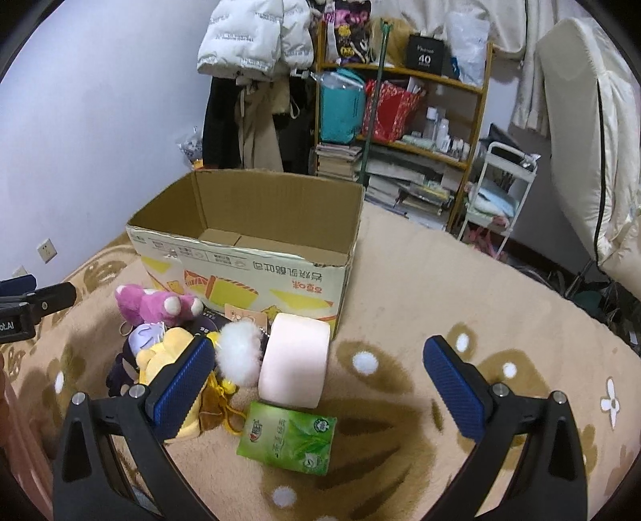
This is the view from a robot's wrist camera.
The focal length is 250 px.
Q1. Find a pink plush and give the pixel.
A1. 156,307

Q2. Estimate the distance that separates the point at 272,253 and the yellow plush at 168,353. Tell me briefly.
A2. Just about 11.8 cm.

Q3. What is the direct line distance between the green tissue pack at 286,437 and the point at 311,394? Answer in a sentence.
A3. That's roughly 4.2 cm.

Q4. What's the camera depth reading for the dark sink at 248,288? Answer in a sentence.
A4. There isn't a dark sink in this view.

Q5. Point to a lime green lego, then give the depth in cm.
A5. I can't tell, because I don't see any lime green lego.

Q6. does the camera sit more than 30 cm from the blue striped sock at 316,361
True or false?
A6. This image doesn't seem to have a blue striped sock in it.

